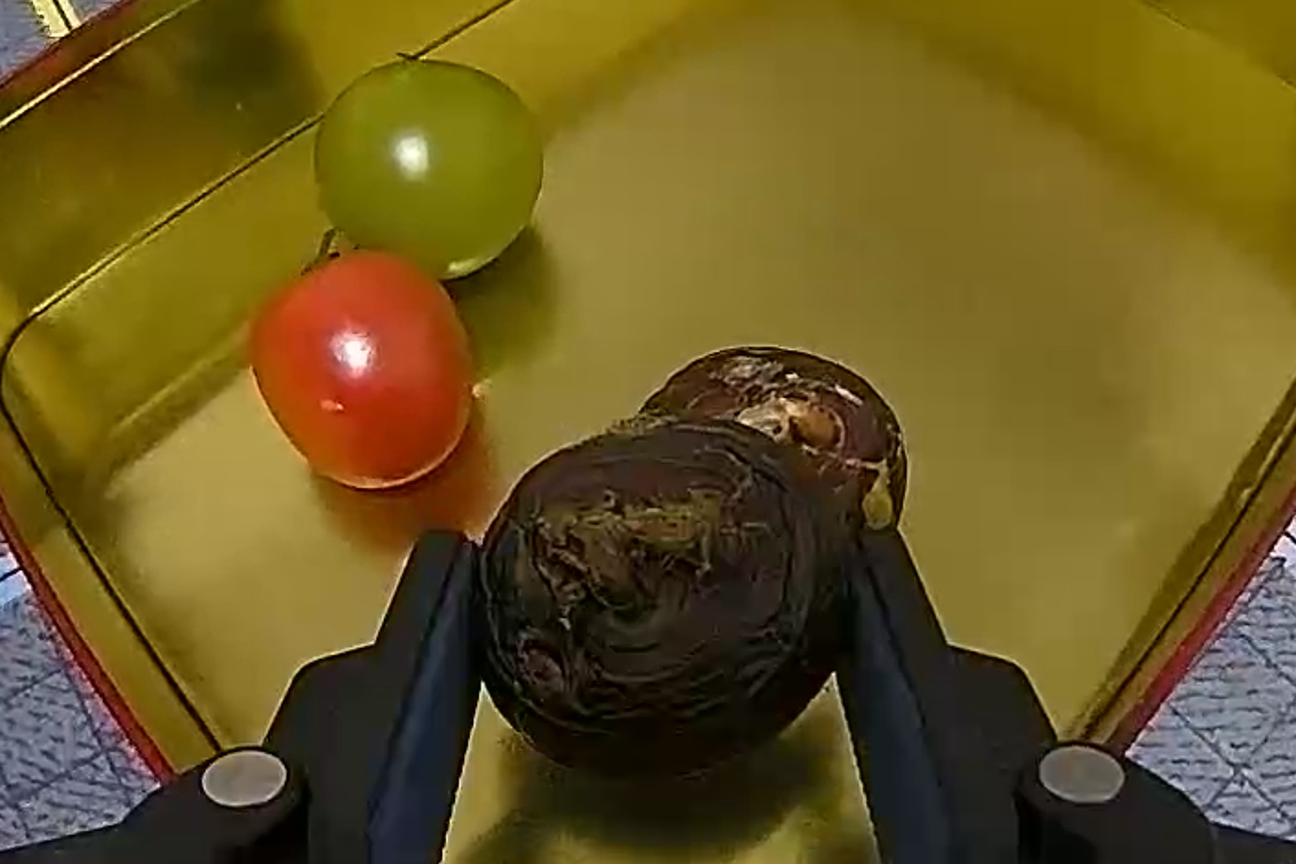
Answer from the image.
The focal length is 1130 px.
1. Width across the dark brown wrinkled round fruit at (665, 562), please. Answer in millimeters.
36 millimeters
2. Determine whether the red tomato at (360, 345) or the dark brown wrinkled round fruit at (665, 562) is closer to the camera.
The dark brown wrinkled round fruit
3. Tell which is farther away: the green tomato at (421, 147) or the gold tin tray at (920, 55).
The gold tin tray
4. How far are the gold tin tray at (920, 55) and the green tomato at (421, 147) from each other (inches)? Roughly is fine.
4 inches
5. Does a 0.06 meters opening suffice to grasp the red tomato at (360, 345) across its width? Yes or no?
Yes
